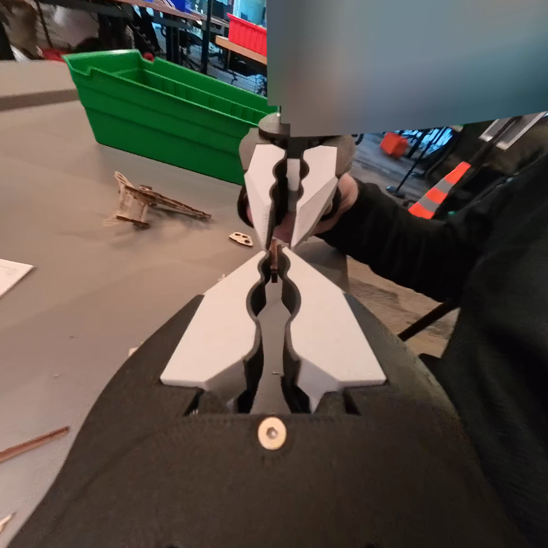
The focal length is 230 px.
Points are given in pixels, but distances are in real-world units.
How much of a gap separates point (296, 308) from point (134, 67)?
1.929ft

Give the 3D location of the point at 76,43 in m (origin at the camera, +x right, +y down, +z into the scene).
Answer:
(-1.788, -2.085, 2.080)

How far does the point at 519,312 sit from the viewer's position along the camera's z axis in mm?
162

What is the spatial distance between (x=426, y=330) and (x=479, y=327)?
1.366 m

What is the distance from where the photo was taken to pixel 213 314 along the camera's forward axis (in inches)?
3.34

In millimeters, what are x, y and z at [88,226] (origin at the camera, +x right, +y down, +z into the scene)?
(-202, -51, 250)

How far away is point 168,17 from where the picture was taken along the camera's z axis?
9.076 feet

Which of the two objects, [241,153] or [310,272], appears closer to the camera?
[310,272]

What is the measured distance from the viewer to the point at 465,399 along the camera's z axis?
0.168 m

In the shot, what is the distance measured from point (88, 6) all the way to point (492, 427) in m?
2.903

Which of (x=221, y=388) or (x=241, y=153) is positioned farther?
(x=241, y=153)

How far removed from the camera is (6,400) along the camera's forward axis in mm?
142

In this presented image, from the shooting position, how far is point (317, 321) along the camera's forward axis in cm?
8.2

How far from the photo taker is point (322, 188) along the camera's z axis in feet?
0.488

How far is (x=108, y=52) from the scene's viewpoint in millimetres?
365

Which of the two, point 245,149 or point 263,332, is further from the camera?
point 263,332

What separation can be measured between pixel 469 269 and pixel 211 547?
0.378m
